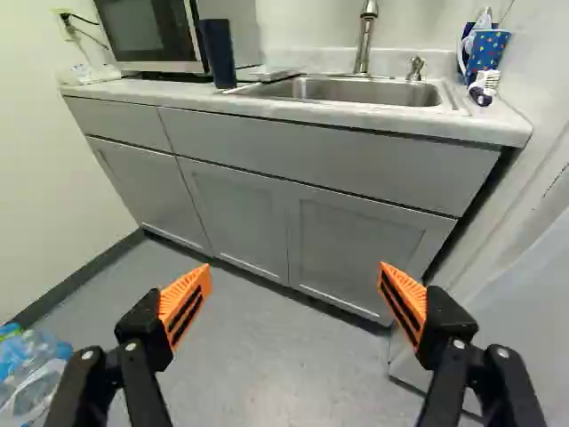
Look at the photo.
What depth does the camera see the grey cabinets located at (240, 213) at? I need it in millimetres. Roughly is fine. 726 millimeters
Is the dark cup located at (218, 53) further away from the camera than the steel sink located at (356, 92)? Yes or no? No
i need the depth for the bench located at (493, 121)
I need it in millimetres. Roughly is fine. 344 millimeters
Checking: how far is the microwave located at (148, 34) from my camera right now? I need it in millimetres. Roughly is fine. 686 millimeters
